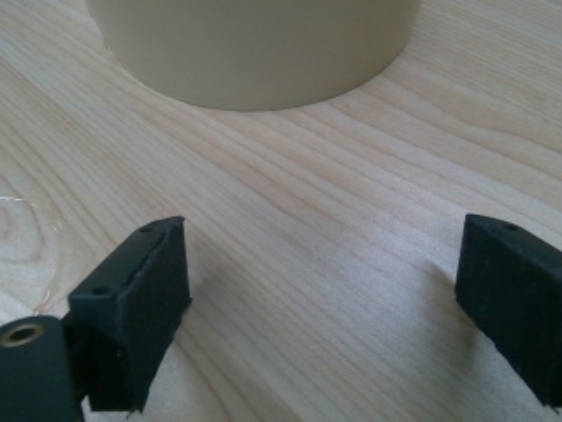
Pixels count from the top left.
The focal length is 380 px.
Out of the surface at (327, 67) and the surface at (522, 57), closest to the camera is the surface at (327, 67).
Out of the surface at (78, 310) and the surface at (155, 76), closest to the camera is the surface at (78, 310).
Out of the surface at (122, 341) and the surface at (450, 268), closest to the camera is the surface at (122, 341).
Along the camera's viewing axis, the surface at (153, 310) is 7.3 cm out.
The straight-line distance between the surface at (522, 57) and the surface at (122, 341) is 17.1 cm.
